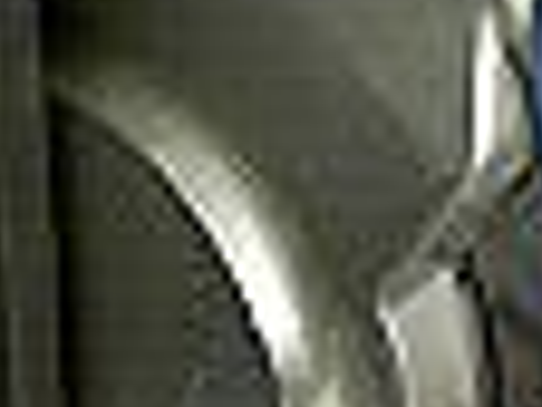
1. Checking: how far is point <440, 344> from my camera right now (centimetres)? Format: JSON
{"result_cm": 12.8}
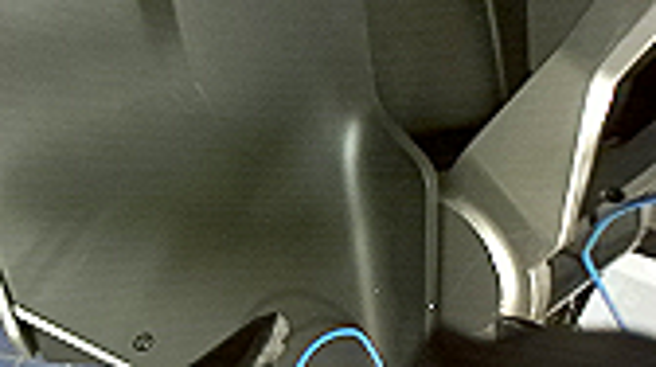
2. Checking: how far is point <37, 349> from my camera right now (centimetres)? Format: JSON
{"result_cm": 17.0}
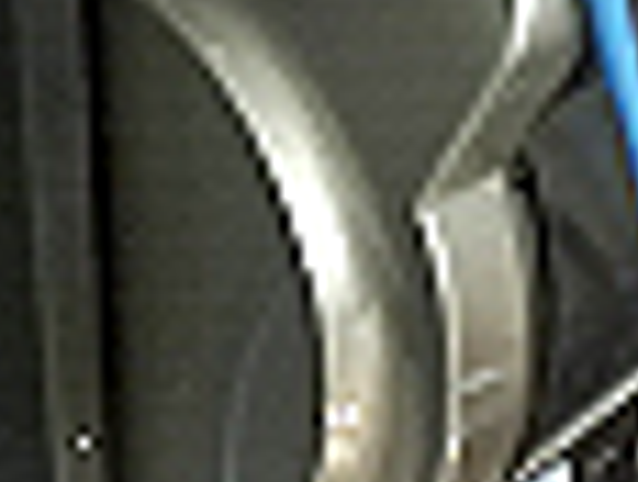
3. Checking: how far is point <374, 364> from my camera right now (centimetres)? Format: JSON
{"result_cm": 13.3}
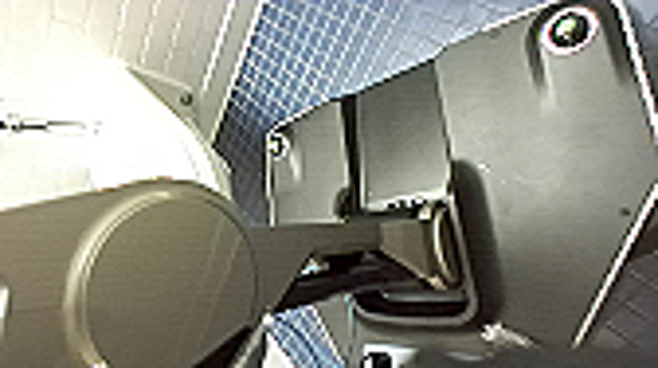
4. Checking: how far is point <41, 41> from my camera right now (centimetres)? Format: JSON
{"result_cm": 86.4}
